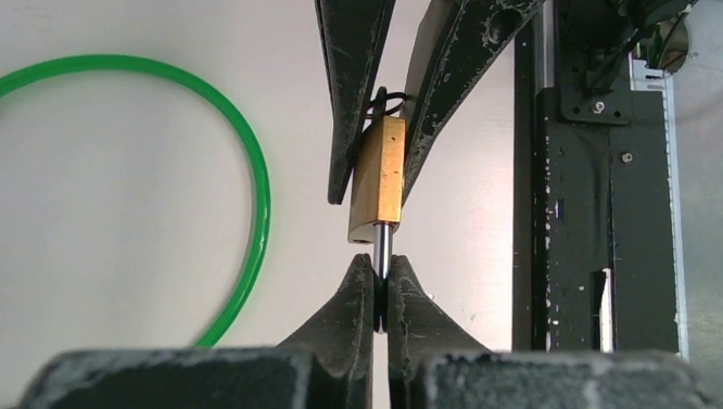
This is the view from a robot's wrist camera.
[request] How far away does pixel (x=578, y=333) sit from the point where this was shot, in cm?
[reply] 39.0 centimeters.
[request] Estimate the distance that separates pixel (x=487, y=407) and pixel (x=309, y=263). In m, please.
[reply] My estimate is 0.369 meters.
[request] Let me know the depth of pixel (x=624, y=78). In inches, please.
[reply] Roughly 16.8 inches.
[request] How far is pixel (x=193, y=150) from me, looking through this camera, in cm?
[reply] Maybe 40.7 centimeters.
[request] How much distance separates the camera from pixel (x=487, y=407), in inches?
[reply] 1.2 inches or so.
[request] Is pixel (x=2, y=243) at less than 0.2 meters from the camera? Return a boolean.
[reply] false
